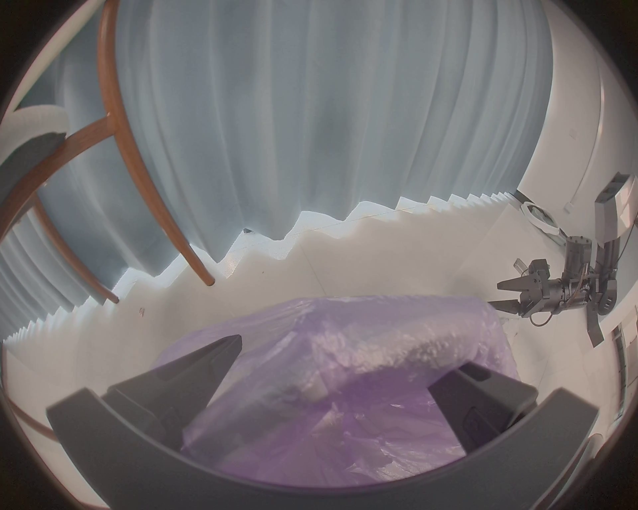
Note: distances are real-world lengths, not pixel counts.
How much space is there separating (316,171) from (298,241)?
0.217 m

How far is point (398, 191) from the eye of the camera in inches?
22.71

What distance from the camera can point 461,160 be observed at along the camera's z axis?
556mm

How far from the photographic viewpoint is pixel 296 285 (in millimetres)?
426

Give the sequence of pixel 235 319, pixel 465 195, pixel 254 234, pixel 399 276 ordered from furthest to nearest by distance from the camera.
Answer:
1. pixel 465 195
2. pixel 254 234
3. pixel 399 276
4. pixel 235 319

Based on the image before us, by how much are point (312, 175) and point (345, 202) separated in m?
0.132

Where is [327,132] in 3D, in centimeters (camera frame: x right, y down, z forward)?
(2.0, -31.3, 38.2)

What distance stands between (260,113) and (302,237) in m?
0.360

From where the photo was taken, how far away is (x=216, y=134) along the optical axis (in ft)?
0.954

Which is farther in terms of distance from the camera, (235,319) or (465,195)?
(465,195)

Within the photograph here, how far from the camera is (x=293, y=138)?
35.1cm

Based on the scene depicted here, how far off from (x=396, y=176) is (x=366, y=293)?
41.9 cm

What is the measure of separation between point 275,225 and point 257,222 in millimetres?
59

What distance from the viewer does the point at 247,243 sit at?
0.518 metres

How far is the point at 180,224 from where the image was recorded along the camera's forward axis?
340 millimetres

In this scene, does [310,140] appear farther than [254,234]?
No

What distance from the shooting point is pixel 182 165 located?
257mm

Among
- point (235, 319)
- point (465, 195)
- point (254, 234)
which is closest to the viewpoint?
point (235, 319)

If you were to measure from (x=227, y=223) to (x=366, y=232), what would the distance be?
430 millimetres

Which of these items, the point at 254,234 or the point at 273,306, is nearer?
the point at 273,306

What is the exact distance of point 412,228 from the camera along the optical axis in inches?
23.28

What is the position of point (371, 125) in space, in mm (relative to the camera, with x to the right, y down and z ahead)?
(143, -359, 393)

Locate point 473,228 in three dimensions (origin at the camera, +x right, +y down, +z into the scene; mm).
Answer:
(703, -121, 616)
